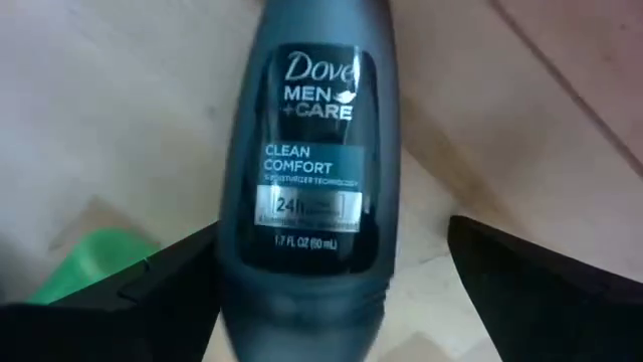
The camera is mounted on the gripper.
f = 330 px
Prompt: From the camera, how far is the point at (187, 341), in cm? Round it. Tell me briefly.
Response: The point at (187, 341) sits about 7 centimeters away.

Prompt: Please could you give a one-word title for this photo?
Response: Deodorant

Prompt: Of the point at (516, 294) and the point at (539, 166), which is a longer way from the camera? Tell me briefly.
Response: The point at (539, 166) is farther.

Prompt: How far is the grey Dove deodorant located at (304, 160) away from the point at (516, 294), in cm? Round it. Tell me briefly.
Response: It's about 6 centimeters.

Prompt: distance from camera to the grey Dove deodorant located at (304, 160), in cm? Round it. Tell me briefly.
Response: Close to 8 centimeters.

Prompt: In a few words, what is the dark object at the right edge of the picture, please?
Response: A black gripper finger

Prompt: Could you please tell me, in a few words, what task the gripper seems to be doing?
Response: Picking up or placing an item

